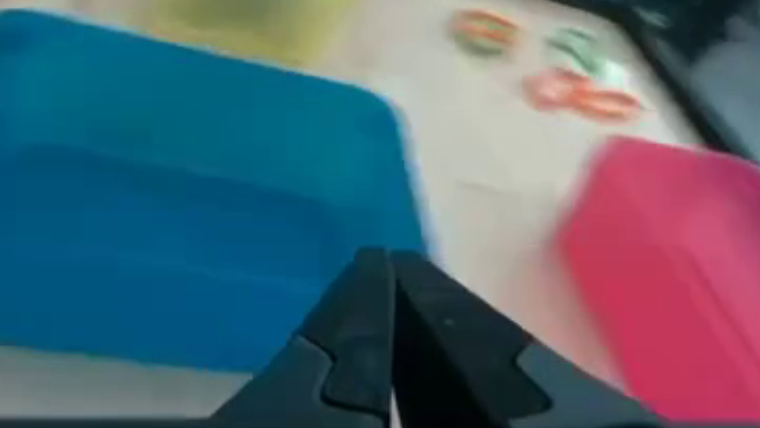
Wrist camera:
Across the image, toward the blue basket @ (148, 184), which way does the red rectangular plastic basket @ (721, 338) need to go? Left or right?
Left
Where is the red rectangular plastic basket @ (721, 338) vertically in the frame compared to the blue basket @ (148, 184), up or down?
Down
